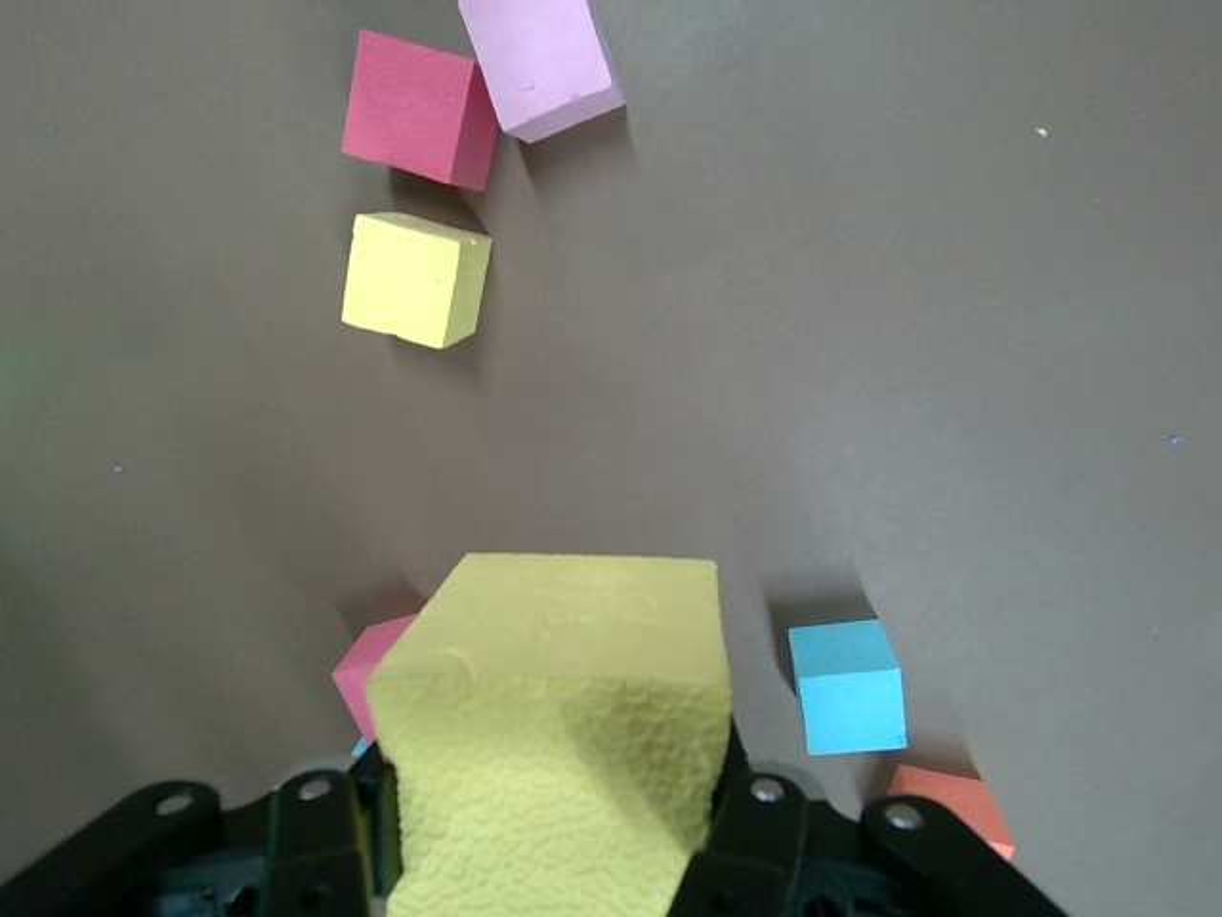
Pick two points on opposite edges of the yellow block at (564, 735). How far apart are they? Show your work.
Physical size ≈ 5.8 cm
Endpoints: (379, 735), (726, 735)
Apparent size = 726 − 379 = 347 px
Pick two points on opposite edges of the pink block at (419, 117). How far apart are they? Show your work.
Physical size ≈ 5.7 cm
Endpoints: (406, 168), (438, 52)
Apparent size = √((438 − 406)² + (168 − 52)²) = 120 px
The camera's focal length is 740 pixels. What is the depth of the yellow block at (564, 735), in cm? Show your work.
Distance = focal length × physical size ÷ apparent size = 740 × 5.8 ÷ 347 = 12.4 cm
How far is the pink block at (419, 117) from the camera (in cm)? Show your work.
Distance = focal length × physical size ÷ apparent size = 740 × 5.7 ÷ 120 = 35.1 cm
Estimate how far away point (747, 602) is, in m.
0.502
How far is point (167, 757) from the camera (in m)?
0.609
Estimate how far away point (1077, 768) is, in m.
0.514
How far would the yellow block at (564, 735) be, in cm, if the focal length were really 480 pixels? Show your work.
Distance = focal length × physical size ÷ apparent size = 480 × 5.8 ÷ 347 = 8.0 cm
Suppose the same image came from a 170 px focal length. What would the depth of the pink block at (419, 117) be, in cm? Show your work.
Distance = focal length × physical size ÷ apparent size = 170 × 5.7 ÷ 120 = 8.1 cm
